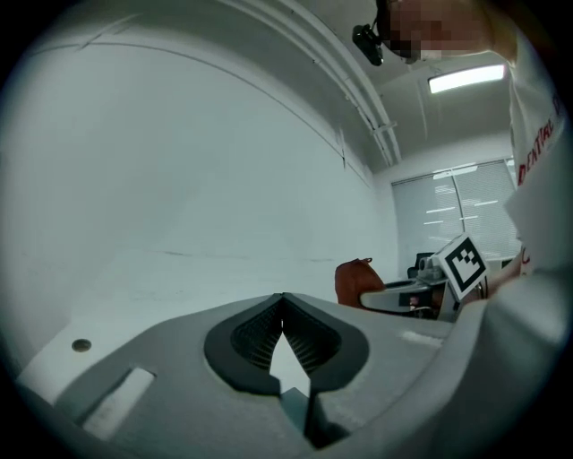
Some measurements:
For this image, determine the depth of the cloth at (354,278).
0.21 m.
Need depth of the spot at pixel (395,248) from the camera.
1.81 m.
The spot at pixel (380,286) — depth?
0.18 m.
Distance, the spot at pixel (395,248) to the cloth at (354,278)?
2.31 m.
I want the depth gap: how far behind the spot at pixel (368,252) is the spot at pixel (380,192)?
0.62 m.
Camera distance of the spot at pixel (306,141)?
0.98 m.
Let me know the depth of the spot at pixel (301,139).
0.93 m.
I want to know how far the spot at pixel (372,142) is from the camera.
2.34 m.
